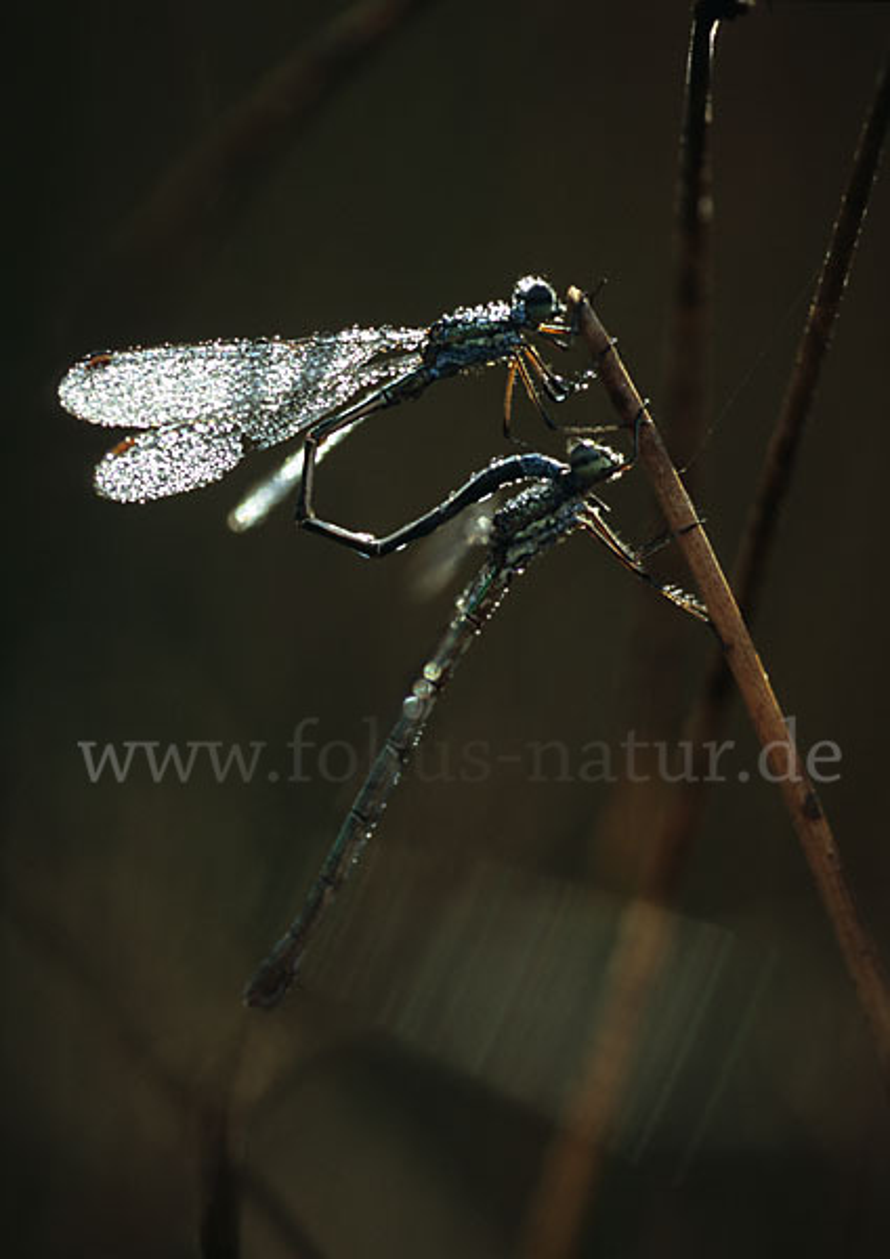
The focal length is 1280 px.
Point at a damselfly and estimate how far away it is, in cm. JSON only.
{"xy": [473, 611], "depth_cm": 7.4}
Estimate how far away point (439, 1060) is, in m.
0.09
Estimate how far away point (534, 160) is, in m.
0.09
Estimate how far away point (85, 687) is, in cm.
9.2
